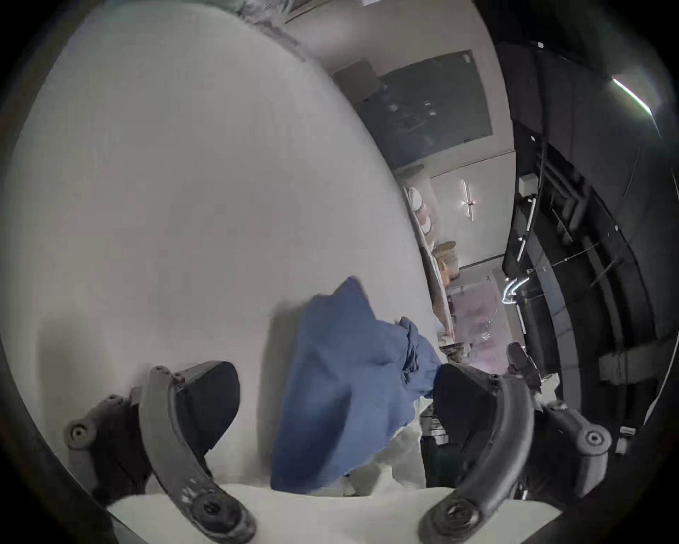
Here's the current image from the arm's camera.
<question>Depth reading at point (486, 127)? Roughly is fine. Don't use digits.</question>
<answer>Two hundred three centimetres</answer>
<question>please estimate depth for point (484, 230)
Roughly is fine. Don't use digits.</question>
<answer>Four hundred four centimetres</answer>
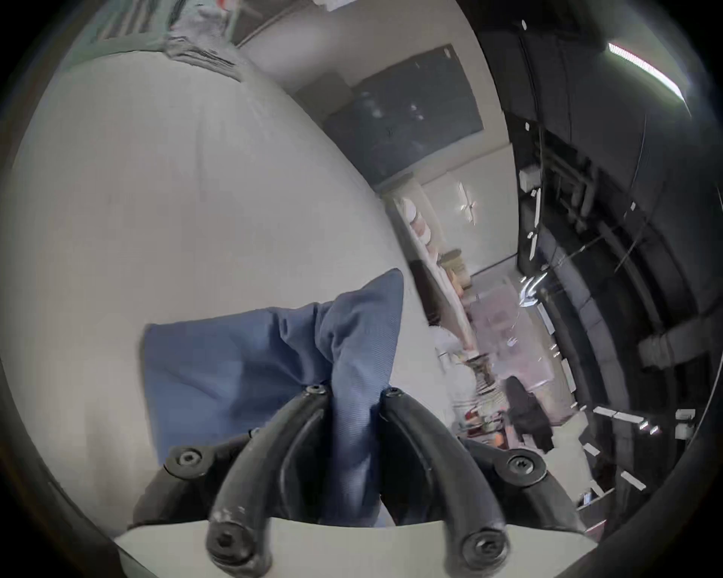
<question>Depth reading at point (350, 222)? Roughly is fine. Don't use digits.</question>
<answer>Sixty-five centimetres</answer>
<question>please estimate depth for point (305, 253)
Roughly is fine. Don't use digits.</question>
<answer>Thirty-seven centimetres</answer>
